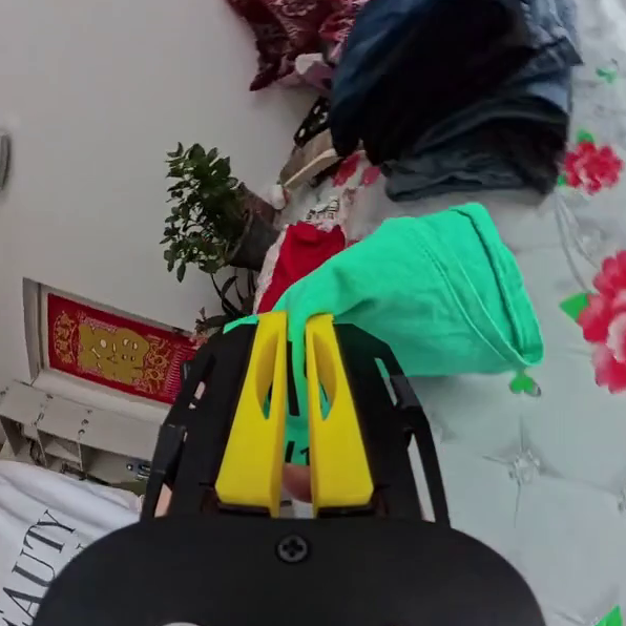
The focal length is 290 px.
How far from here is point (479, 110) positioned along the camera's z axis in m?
0.313

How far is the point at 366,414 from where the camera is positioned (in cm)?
7.7

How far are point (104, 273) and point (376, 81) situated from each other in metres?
1.669

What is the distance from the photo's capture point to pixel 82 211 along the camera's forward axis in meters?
1.217

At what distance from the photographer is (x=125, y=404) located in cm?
196.8

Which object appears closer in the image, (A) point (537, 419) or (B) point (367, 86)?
(A) point (537, 419)

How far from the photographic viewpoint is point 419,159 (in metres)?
0.500

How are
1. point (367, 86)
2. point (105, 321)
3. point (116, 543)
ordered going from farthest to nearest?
1. point (105, 321)
2. point (367, 86)
3. point (116, 543)

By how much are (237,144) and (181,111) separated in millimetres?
322

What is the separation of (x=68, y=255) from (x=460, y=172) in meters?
1.846

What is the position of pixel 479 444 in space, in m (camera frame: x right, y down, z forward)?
(0.208, 0.158, 0.312)

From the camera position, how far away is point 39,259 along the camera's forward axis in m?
1.251

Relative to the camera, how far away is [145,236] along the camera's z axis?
1390 millimetres

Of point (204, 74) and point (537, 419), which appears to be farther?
point (204, 74)

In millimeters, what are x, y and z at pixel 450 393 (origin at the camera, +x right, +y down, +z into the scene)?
(189, 107, 375)

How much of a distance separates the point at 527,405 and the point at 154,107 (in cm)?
165.9

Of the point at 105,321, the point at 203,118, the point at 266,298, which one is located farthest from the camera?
the point at 105,321

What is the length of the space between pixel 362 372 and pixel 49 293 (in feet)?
7.527

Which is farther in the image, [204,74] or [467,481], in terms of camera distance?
[204,74]

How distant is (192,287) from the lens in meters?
1.606

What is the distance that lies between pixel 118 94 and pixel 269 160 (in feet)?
2.746

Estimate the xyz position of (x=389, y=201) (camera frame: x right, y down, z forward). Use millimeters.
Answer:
(174, -251, 634)

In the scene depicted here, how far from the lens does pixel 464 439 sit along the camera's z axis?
33.2 centimetres
